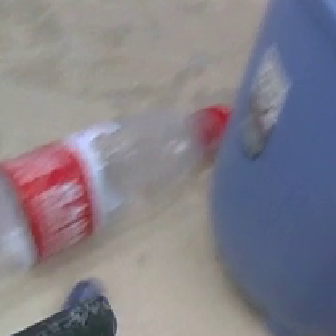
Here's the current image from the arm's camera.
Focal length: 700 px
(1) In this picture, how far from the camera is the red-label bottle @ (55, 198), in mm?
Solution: 457 millimeters
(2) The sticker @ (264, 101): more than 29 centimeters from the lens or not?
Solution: yes
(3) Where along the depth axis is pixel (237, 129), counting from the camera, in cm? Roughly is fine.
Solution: 42 centimeters
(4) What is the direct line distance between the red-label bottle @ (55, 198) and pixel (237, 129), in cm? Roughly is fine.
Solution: 12 centimeters
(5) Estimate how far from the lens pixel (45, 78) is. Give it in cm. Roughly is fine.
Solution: 59 centimeters
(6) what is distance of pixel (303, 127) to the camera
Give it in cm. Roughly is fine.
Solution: 34 centimeters
